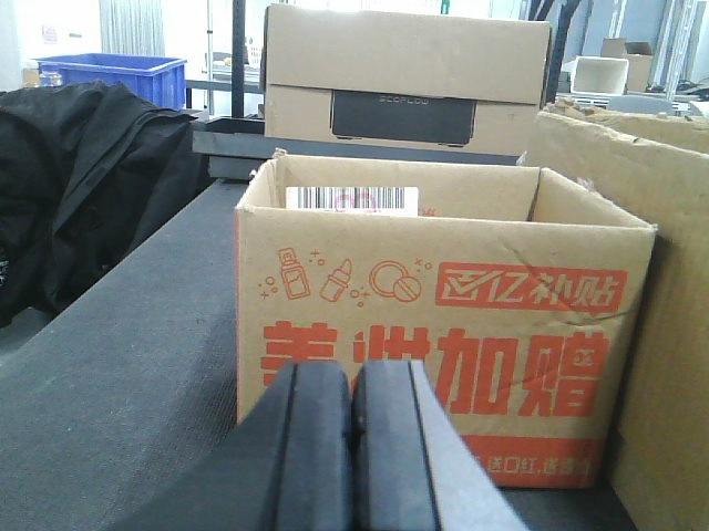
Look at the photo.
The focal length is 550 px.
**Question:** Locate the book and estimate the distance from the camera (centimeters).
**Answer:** I can't answer that: there isn't a book in the photo.

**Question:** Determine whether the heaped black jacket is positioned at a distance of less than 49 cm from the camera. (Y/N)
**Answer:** N

